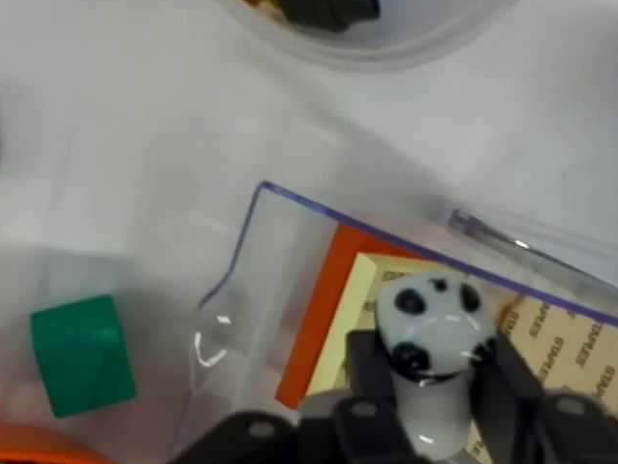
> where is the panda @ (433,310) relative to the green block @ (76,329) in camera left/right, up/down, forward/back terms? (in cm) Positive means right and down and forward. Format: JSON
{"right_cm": 10.6, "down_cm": -0.9, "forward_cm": -8.1}
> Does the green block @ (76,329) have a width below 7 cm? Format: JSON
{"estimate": true}
